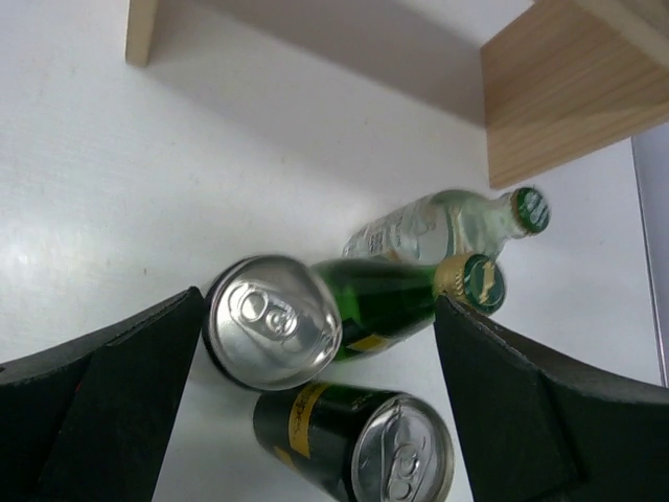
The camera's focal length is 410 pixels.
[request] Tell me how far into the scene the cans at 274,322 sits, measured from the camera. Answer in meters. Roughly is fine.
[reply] It's 0.16 m away.
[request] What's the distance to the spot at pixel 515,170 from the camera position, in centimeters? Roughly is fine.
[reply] About 44 cm from the camera.
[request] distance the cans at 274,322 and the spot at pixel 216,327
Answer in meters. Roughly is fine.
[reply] They're about 0.02 m apart.
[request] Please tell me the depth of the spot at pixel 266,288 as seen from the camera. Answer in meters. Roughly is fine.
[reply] It's about 0.16 m away.
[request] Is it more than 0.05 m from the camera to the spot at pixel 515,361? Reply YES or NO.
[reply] YES
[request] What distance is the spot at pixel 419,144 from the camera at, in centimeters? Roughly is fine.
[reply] Depth: 43 cm.
